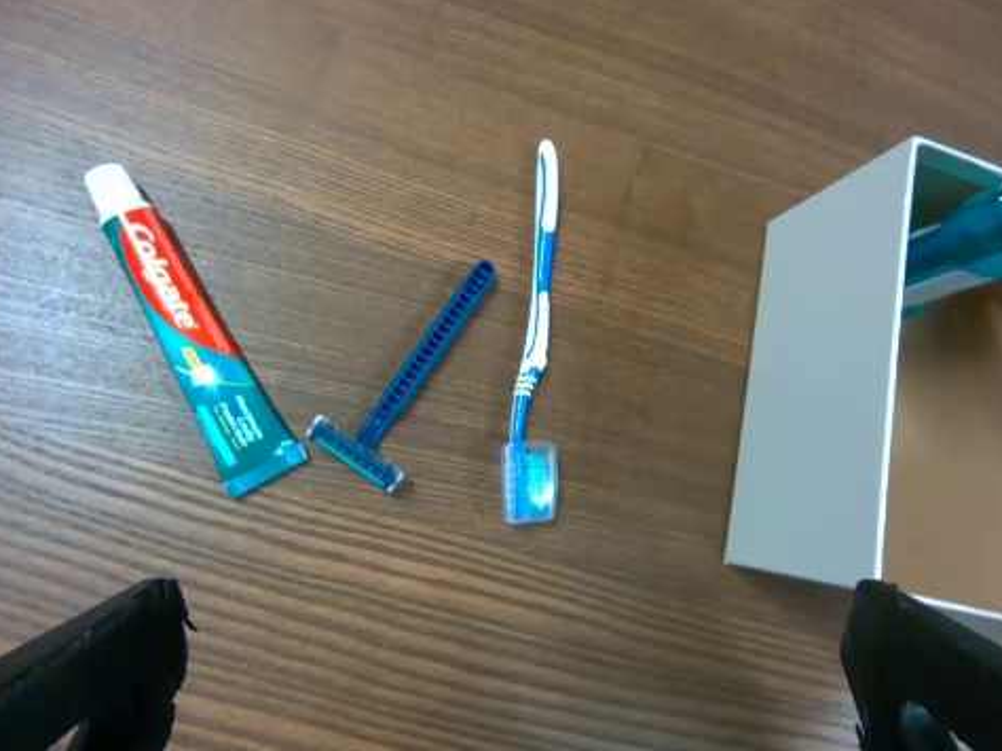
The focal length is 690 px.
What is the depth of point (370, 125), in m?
0.328
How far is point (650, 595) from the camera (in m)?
0.324
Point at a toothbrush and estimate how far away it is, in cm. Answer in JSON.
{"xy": [529, 455], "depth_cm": 31.5}
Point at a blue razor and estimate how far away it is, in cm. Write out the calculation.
Pixel: (356, 451)
Edges: (349, 464), (489, 263)
Size in the image = √((489 − 349)² + (464 − 263)²) = 245 px
Actual size ≈ 11.1 cm
Depth = focal length × actual size / size in the image = 690 × 11.1 / 245 = 31.3 cm
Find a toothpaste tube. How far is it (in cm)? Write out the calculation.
Pixel: (252, 443)
Edges: (112, 164), (269, 478)
Size in the image = √((269 − 112)² + (478 − 164)²) = 351 px
Actual size ≈ 14.5 cm
Depth = focal length × actual size / size in the image = 690 × 14.5 / 351 = 28.5 cm
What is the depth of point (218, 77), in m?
0.314
